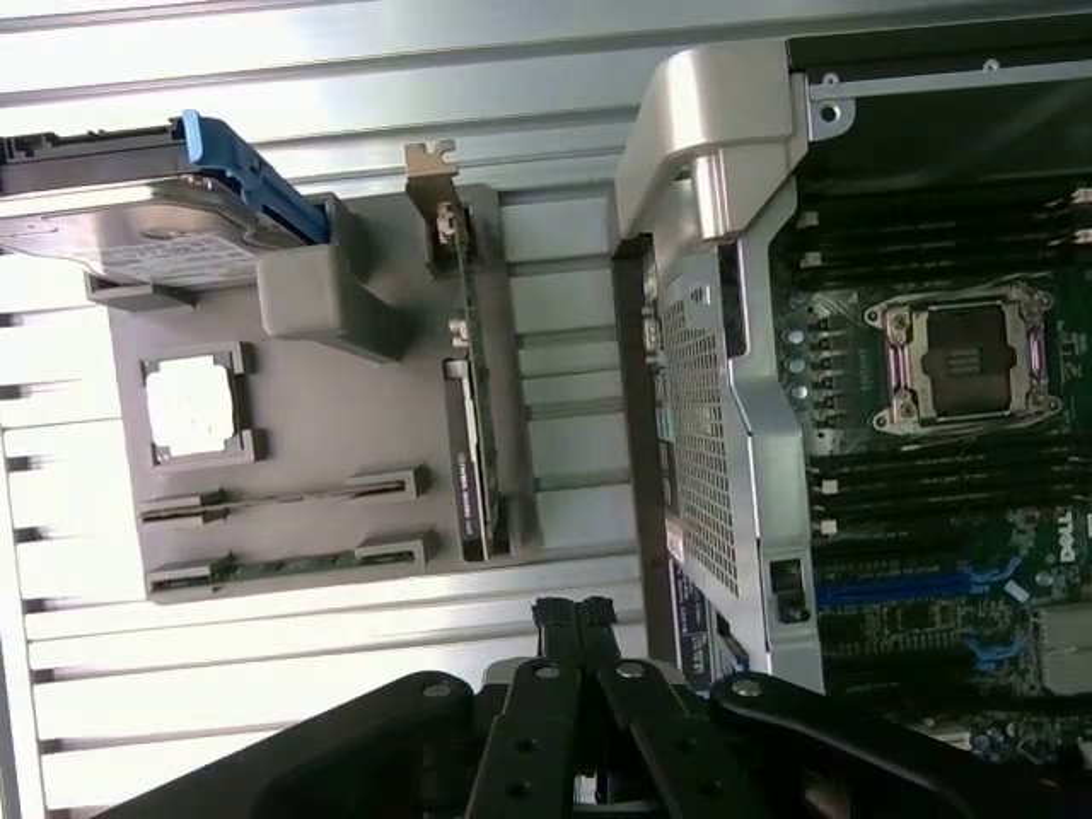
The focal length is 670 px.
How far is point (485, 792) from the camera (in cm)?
7.4
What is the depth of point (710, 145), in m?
0.204
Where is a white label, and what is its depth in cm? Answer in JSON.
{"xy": [195, 256], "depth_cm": 28.8}
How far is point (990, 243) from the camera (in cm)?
35.0
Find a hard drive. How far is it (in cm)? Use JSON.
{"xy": [176, 205], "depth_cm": 22.7}
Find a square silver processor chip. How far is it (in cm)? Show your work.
Position in the image: (964, 350)
Opposite edges: (887, 365), (1045, 355)
Size in the image = sqrt((1045 - 887)**2 + (365 - 355)**2) = 158 px
Physical size ~ 8.4 cm
Distance from the camera = focal length * physical size / size in the image = 670 * 8.4 / 158 = 35.6 cm
